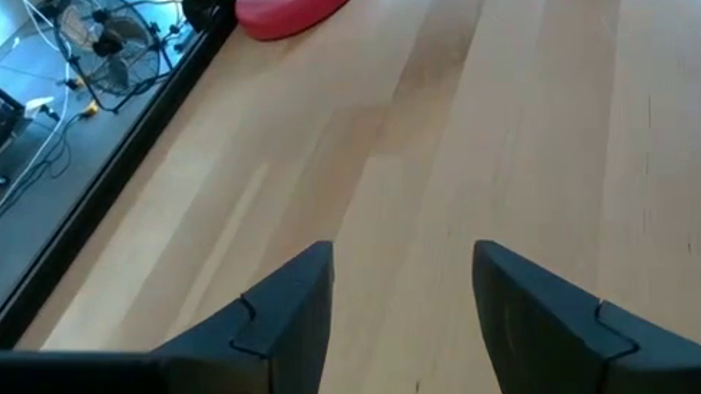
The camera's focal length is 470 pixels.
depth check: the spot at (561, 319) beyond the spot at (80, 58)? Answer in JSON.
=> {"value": false}
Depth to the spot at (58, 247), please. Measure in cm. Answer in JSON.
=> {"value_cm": 39}
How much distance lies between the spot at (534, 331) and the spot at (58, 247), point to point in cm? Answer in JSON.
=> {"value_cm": 42}
